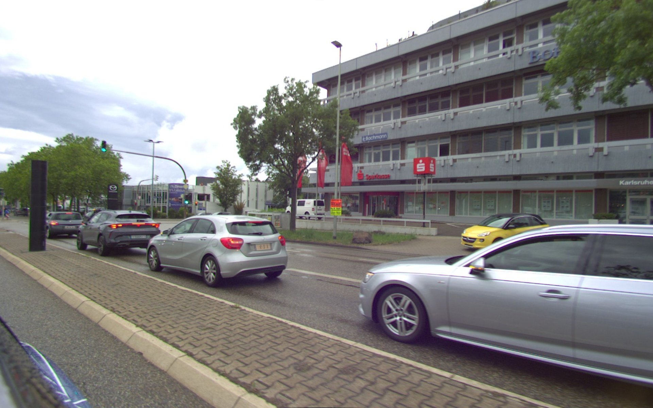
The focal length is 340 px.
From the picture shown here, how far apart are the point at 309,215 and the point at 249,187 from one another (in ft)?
145

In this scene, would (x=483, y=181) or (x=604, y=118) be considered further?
(x=483, y=181)

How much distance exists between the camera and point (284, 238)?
7.54m

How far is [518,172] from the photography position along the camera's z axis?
25109 mm

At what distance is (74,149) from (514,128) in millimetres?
64664

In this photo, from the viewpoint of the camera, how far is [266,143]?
20116mm

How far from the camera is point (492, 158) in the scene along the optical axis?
27.6 m

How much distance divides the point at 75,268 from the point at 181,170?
2366 centimetres

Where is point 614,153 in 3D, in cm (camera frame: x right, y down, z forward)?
(1850, -303, 2145)

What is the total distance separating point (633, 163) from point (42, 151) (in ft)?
249

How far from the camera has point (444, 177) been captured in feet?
95.1

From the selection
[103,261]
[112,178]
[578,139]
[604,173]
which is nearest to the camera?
[103,261]

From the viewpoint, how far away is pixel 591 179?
21.7m

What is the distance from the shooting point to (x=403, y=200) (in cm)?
3297

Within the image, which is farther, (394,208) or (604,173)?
(394,208)

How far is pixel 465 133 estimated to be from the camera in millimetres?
29118

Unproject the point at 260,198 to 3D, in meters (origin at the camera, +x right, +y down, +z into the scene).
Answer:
(-13.93, -1.03, 77.39)

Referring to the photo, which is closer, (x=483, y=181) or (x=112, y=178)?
(x=483, y=181)

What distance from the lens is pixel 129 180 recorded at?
7590 cm

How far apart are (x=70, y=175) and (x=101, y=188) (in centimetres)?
603

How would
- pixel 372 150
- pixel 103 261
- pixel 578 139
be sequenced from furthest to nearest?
pixel 372 150 → pixel 578 139 → pixel 103 261

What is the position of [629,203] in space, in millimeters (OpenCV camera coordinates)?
(21494, 49, 23673)

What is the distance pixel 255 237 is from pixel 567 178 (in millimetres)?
25758
